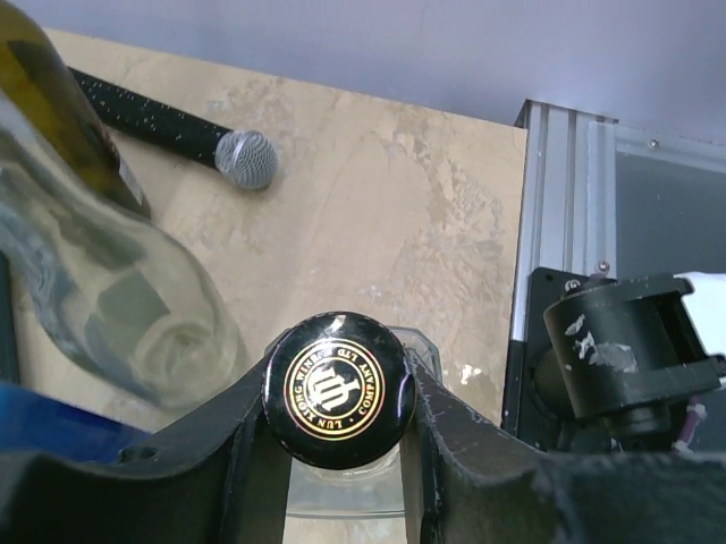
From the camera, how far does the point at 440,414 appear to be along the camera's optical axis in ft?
0.298

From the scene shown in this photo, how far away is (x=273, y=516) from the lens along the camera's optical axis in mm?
110

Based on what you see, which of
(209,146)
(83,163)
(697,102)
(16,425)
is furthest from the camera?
(697,102)

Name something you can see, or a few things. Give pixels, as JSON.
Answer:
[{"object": "clear round bottle", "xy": [100, 295]}]

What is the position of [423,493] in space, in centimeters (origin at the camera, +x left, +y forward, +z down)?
(-1.1, 8.5, 3.9)

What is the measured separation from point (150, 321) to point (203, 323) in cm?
3.7

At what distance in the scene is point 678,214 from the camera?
1.525 feet

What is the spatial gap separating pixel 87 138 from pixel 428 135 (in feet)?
1.008

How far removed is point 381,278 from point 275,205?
0.394 feet

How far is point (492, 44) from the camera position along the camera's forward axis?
463 mm

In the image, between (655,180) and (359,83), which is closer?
(655,180)

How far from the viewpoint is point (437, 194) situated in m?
0.465

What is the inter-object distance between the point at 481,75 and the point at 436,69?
47 millimetres

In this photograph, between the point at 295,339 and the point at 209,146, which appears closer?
the point at 295,339

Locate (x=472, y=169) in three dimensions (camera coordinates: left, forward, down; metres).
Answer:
(-0.108, 0.480, -0.101)

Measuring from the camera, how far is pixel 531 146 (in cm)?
49.3

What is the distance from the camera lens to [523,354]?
39.8 centimetres

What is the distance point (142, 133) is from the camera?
0.446m
